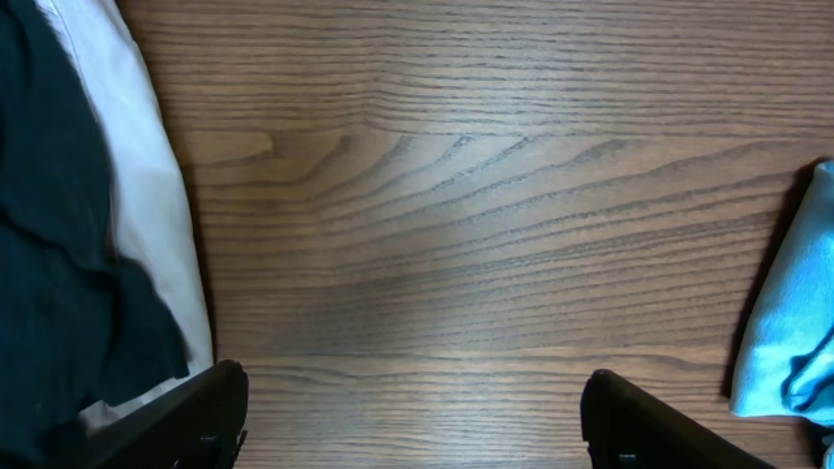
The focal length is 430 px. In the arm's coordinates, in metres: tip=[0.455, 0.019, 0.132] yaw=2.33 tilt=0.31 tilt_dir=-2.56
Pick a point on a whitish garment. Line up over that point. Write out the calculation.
Whitish garment: pixel (151, 216)
Spot straight below the gripper: (402, 259)
Gap right in the image ≈ -0.119 m
Gap up in the image ≈ 0.026 m
Image right, in the arm's axes = (cos(yaw), sin(yaw)) = (cos(2.33), sin(2.33)) = (-0.688, 0.725)
Image up, in the arm's axes = (-sin(yaw), cos(yaw)) = (-0.725, -0.688)
Move = gap right * image right + gap up * image up = -0.119 * (-0.688, 0.725) + 0.026 * (-0.725, -0.688) = (0.063, -0.104) m
Target = tip + move = (0.455, 0.019) + (0.063, -0.104) = (0.518, -0.085) m
Length of the move = sqrt(0.063^2 + (-0.104)^2) = 0.122 m
Lined up already (within 0.02 m)? 0.122 >= 0.02, so no
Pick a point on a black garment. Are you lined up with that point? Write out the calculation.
Black garment: pixel (91, 340)
Spot straight below the gripper: (402, 259)
Gap right in the image ≈ -0.142 m
Gap up in the image ≈ -0.029 m
Image right, in the arm's axes = (cos(yaw), sin(yaw)) = (cos(2.33), sin(2.33)) = (-0.688, 0.725)
Image up, in the arm's axes = (-sin(yaw), cos(yaw)) = (-0.725, -0.688)
Move = gap right * image right + gap up * image up = -0.142 * (-0.688, 0.725) + (-0.029) * (-0.725, -0.688) = (0.119, -0.083) m
Target = tip + move = (0.455, 0.019) + (0.119, -0.083) = (0.574, -0.064) m
Length of the move = sqrt(0.119^2 + (-0.083)^2) = 0.145 m
Lined up (within 0.02 m)? 0.145 >= 0.02, so no
